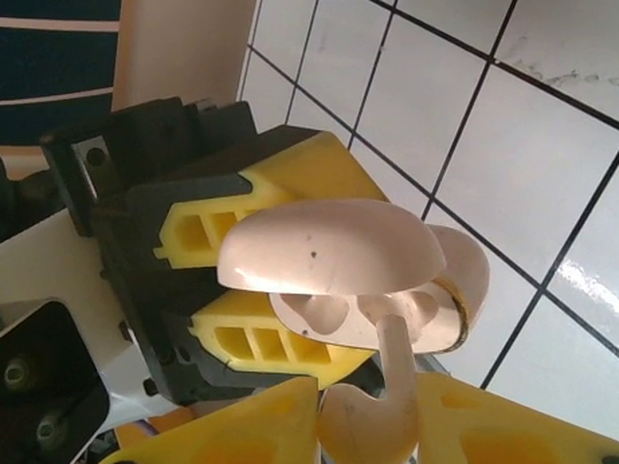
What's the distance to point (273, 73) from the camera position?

0.53 m

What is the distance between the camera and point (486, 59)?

0.31 m

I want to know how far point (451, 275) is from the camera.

0.11 m

